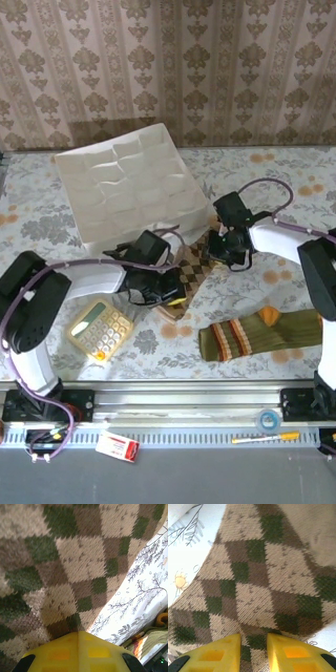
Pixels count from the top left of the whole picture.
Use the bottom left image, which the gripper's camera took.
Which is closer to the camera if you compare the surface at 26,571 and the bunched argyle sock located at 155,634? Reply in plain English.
Of the bunched argyle sock located at 155,634 and the surface at 26,571, the one nearer the lens is the surface at 26,571.
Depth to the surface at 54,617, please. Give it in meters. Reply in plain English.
Along the camera's viewing axis, the surface at 54,617 is 0.079 m out.
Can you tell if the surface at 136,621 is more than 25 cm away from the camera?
No
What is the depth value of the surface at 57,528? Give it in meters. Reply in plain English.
Seen from the camera, the surface at 57,528 lies at a depth of 0.060 m.
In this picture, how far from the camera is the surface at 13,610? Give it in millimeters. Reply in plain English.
The range from the camera to the surface at 13,610 is 62 mm.
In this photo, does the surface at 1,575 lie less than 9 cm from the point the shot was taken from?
Yes
